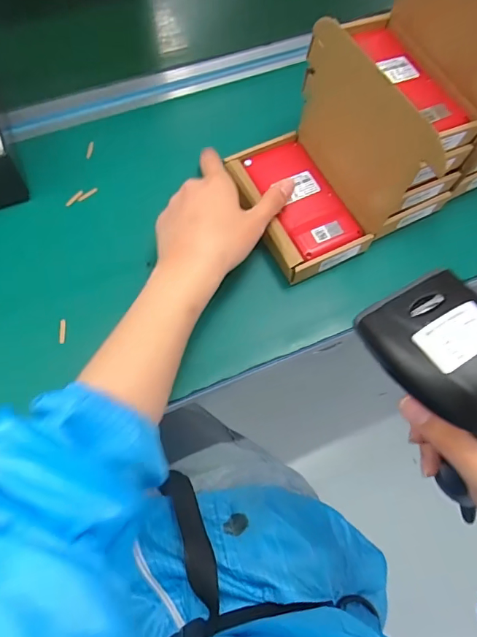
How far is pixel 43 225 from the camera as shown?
41.4cm

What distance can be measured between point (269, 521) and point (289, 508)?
34mm

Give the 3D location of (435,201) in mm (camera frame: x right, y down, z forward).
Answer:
(175, -104, 406)

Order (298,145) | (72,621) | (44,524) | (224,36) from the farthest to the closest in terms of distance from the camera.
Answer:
1. (224,36)
2. (298,145)
3. (44,524)
4. (72,621)

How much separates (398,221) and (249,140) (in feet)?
0.565

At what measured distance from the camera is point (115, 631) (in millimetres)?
213

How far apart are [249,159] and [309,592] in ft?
1.233

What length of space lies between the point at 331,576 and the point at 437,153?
1.184 ft

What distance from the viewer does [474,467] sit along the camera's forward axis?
0.782 ft

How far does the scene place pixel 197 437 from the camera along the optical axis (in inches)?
21.88

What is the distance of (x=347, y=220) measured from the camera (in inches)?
15.55

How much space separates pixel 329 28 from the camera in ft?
1.124

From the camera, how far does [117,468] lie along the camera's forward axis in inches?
9.77

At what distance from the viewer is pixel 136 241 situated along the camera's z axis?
1.380 feet

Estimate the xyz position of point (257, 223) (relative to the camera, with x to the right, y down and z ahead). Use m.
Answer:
(0.015, -0.075, 0.363)

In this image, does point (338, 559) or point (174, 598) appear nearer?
point (174, 598)

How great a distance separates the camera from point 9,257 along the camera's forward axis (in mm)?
405

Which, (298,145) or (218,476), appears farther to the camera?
(218,476)

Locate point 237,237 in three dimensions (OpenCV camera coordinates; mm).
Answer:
(-1, -61, 347)

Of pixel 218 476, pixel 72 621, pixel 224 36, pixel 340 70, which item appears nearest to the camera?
pixel 72 621

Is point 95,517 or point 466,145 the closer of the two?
point 95,517

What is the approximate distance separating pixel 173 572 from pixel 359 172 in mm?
363
